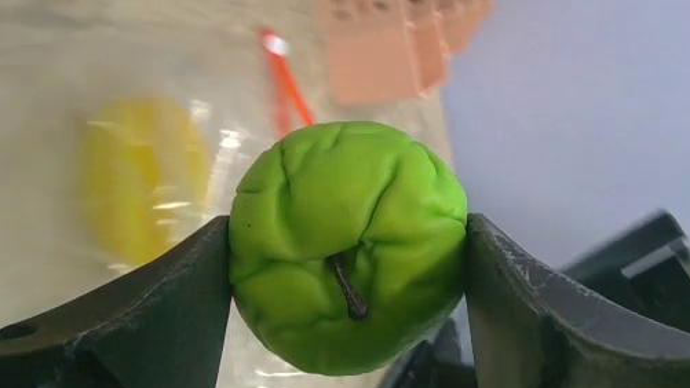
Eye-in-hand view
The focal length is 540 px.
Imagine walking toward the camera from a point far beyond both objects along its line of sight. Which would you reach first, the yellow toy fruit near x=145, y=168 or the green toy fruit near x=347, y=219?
the yellow toy fruit
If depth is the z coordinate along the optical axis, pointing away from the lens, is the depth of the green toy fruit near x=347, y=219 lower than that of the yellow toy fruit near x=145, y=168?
yes
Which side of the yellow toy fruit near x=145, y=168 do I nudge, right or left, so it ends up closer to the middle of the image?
left
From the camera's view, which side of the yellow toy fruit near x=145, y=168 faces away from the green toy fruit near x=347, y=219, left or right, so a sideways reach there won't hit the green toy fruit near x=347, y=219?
left
